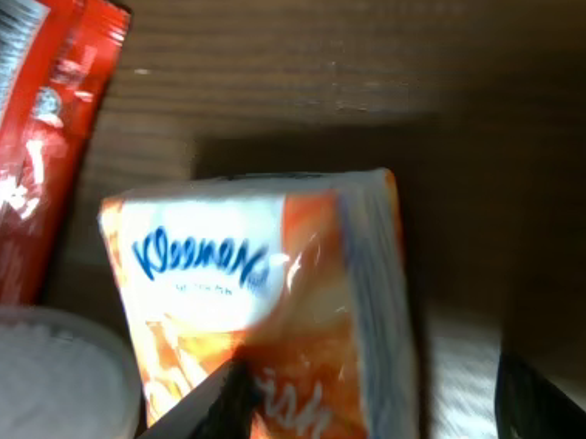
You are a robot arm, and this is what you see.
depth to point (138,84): 12.5 centimeters
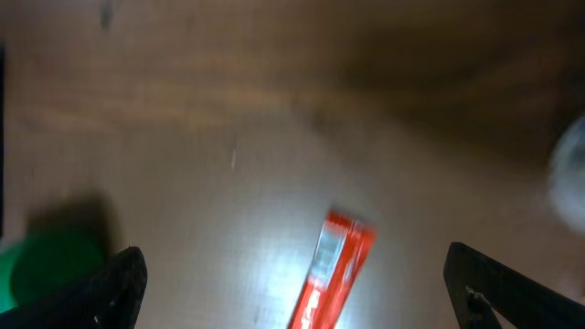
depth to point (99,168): 23.5 centimeters
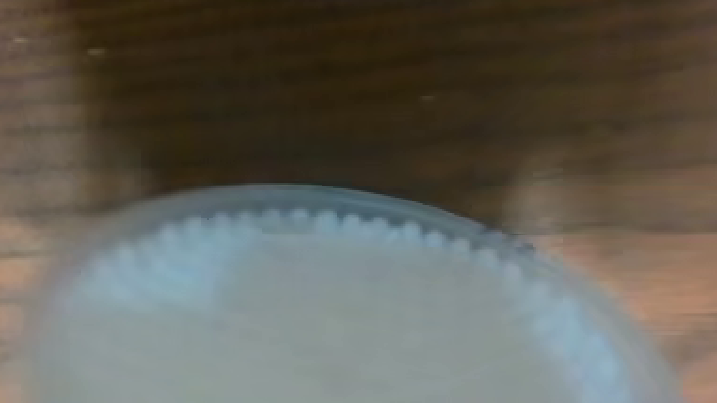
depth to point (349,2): 10.6 centimeters
